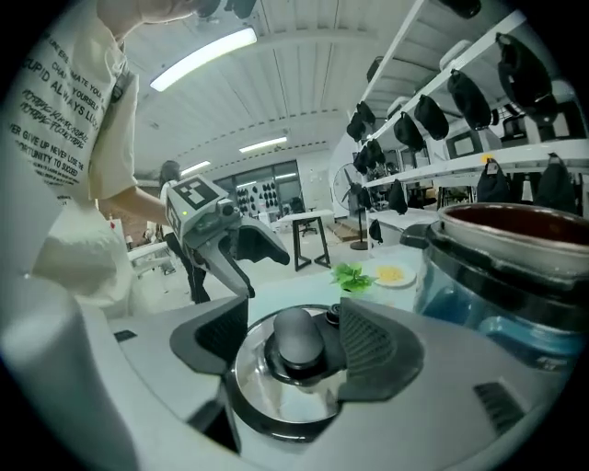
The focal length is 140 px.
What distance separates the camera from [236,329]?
0.073 m

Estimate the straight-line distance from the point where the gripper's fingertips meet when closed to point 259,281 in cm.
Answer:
187.3

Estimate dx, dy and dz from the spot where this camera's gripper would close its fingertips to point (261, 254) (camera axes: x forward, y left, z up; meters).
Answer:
(0.137, 0.047, 0.014)

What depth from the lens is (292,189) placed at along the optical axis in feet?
15.652

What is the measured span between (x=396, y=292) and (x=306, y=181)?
172.16 inches

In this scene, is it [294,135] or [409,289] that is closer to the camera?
[409,289]

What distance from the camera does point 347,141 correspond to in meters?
4.032

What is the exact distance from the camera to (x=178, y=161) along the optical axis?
3.034 metres

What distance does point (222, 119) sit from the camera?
210.7cm

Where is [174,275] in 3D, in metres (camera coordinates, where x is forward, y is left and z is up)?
(2.391, 2.529, -0.929)

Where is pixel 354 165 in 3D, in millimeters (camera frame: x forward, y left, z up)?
(1455, -728, 785)

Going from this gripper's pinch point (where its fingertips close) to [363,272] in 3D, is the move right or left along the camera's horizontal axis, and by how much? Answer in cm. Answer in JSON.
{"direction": "right", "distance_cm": 23.6}

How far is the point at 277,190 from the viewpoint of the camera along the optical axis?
477.4 centimetres

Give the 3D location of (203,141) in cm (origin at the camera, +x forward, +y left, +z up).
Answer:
(266.3, 212.7, 219.2)

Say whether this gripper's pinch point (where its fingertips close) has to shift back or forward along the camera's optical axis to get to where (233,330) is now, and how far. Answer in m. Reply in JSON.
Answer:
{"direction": "back", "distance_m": 0.038}

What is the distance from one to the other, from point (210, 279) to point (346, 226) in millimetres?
3244

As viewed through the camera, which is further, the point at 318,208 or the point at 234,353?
the point at 318,208

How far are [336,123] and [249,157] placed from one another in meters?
3.064

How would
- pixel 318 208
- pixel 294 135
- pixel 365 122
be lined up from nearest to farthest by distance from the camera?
1. pixel 365 122
2. pixel 294 135
3. pixel 318 208

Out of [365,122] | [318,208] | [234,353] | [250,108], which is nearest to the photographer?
[234,353]

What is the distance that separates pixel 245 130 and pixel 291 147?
200.5 centimetres

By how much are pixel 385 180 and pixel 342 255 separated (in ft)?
4.539

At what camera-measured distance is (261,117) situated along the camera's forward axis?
238.6 centimetres

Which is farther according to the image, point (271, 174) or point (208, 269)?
point (271, 174)

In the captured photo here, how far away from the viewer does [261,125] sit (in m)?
2.699

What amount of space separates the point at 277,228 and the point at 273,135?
283.4cm

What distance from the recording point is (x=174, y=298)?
1.545m
